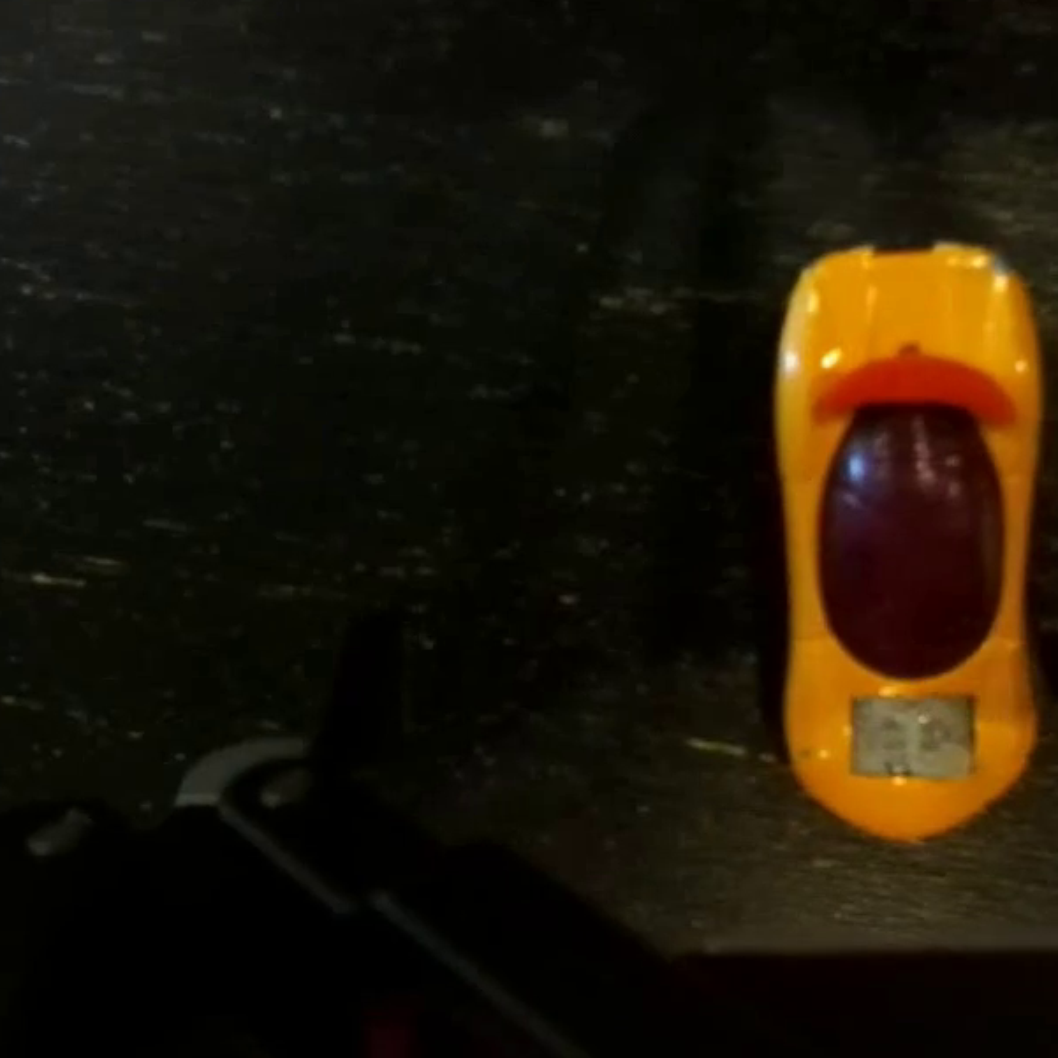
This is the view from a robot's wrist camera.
- Width across the orange-yellow toy car at 907,743, please.
- 1.1 inches
- Can u tell how long the orange-yellow toy car at 907,743 is
- 2.7 inches
- Where along the depth axis is the orange-yellow toy car at 907,743, counting from the camera?
- 6.0 inches
